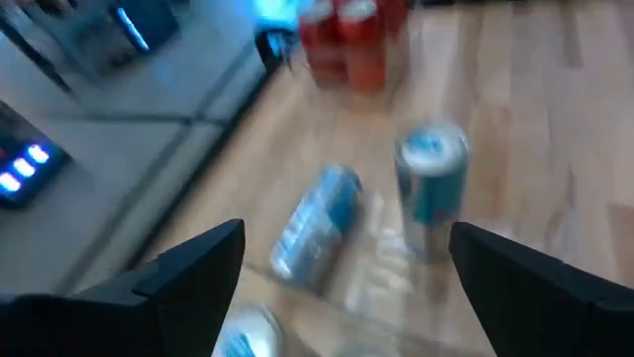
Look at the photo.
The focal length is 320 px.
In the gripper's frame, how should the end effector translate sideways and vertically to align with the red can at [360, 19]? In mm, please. right: 41mm; up: 113mm
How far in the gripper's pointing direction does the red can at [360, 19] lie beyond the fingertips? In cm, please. 37.5cm
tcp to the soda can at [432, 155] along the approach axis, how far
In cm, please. 12.2cm
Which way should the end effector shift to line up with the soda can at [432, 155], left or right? right
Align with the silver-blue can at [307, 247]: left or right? left
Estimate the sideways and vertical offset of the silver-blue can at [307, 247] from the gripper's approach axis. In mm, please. left: 23mm; down: 107mm
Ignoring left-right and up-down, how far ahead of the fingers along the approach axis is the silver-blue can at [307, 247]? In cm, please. 16.9cm
